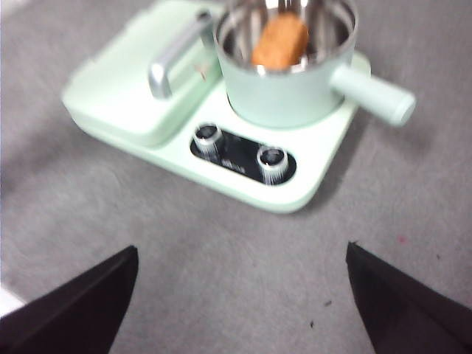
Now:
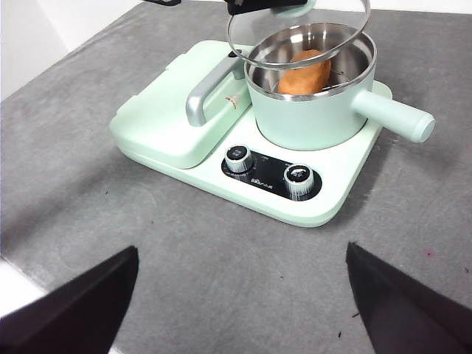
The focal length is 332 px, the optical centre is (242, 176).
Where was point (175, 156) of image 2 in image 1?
[137, 136]
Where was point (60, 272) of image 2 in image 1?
[15, 261]
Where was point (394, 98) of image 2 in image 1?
[372, 72]
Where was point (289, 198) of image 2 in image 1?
[262, 182]
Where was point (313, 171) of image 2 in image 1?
[287, 154]
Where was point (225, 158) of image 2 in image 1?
[194, 138]
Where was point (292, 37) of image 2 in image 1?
[267, 1]
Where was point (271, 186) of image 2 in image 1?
[243, 169]
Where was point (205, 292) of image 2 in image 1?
[173, 282]
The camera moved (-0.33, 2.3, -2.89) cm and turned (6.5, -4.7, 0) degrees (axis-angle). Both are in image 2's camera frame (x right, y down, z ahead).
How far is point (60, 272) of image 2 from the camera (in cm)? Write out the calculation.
Same point in image 1: (15, 261)
Lens distortion: small
With the camera's turn undone = (15, 261) rotated by (-6.5, 4.7, 0) degrees = (46, 297)
Parallax in y = 297 - 272 = 25 px
Pixels from centre = 297 - 176 = 121 px
Depth = (focal length * move down - pixels from centre * move ahead) / parallax = (332 * 2.3 - 121 * (-2.89)) / 25 = (763.6 - (-349.69)) / 25 = 1113.29 / 25 = 44.5 cm
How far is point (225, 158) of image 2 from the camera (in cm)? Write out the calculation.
Same point in image 1: (194, 138)
Lens distortion: small
With the camera's turn undone = (194, 138) rotated by (-6.5, 4.7, 0) degrees = (222, 176)
Parallax in y = 176 - 158 = 18 px
Pixels from centre = 176 - 176 = 0 px
Depth = (focal length * move down - pixels from centre * move ahead) / parallax = (332 * 2.3 - 0 * (-2.89)) / 18 = (763.6 - 0) / 18 = 763.6 / 18 = 42.4 cm
